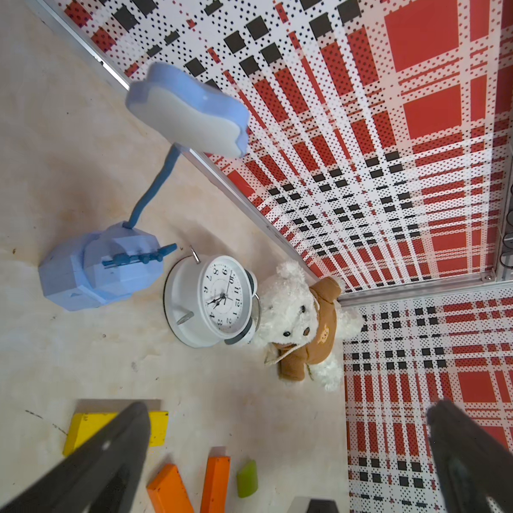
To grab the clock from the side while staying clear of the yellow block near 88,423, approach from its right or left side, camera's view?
right

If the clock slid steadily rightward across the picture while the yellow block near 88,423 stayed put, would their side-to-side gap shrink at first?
no

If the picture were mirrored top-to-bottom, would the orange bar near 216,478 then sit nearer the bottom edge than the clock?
no

